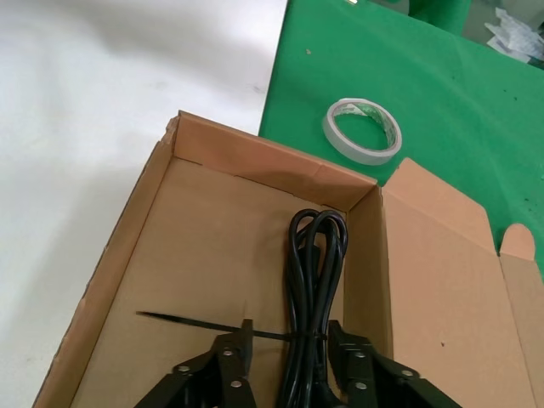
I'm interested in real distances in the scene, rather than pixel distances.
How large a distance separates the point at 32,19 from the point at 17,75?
8.4cm

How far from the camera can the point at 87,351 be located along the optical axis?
0.639 ft

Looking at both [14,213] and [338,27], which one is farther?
[338,27]

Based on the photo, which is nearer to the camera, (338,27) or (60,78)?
(60,78)

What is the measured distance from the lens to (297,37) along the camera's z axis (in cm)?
46.3

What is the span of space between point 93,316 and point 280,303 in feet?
0.429

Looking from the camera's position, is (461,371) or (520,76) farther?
(520,76)

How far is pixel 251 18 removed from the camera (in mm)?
455

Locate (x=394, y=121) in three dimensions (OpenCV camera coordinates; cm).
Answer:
(14.8, -10.4, 40.5)

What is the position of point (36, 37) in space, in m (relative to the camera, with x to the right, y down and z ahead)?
(-0.238, -0.169, 0.331)

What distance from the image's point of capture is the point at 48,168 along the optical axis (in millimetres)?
265

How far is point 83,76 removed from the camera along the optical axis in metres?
0.323

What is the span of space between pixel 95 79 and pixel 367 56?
1.208ft

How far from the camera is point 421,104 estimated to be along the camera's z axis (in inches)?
18.35

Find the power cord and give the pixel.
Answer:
(314,281)

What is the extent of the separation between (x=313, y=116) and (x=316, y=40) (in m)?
0.157

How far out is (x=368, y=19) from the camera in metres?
0.550

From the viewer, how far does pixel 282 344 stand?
245 millimetres
